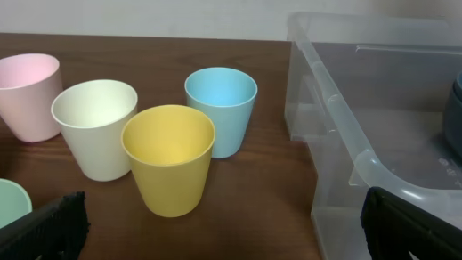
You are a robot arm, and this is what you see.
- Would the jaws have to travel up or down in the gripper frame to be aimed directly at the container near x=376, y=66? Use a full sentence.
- For pointing at the container near x=376, y=66, the required vertical shift in the tool frame is down.
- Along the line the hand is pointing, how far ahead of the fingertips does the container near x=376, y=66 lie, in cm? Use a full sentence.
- The remaining forward travel before the fingers are even with the container near x=376, y=66 is 28.8cm.
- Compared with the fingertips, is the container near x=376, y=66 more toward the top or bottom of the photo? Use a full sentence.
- The container near x=376, y=66 is nearer the top of the photo than the fingertips.
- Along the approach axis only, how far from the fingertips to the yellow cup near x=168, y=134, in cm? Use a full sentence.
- For the fingertips to be even with the yellow cup near x=168, y=134, the arm must advance 16.6cm.
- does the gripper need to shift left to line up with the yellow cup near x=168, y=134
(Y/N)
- Y
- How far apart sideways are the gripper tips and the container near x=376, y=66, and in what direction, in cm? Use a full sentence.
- Taken left-right from the claw, the container near x=376, y=66 is located 20.5cm to the right.
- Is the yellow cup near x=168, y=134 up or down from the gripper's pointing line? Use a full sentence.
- To aim directly at the yellow cup near x=168, y=134, the end effector must shift, in its own frame, down.
